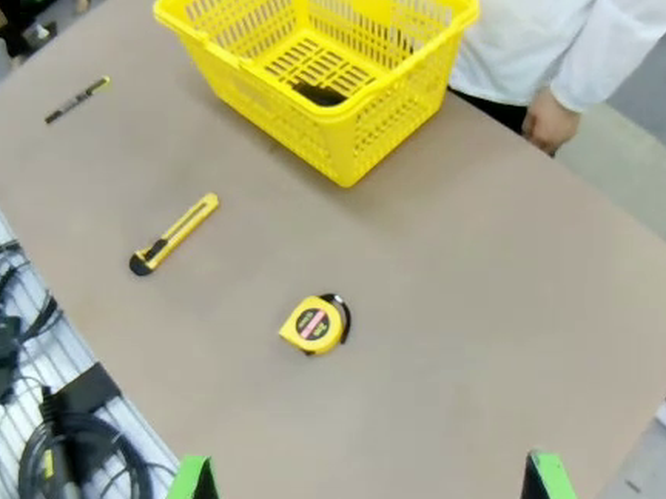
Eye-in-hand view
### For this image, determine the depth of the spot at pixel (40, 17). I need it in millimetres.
about 2559 millimetres

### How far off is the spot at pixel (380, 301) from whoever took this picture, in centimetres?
about 63.6 centimetres

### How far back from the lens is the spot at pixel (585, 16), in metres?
about 0.652 metres

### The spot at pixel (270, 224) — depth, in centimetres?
about 70.3 centimetres

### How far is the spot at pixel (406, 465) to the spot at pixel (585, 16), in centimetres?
about 60.7 centimetres

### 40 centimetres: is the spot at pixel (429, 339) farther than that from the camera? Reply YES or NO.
YES

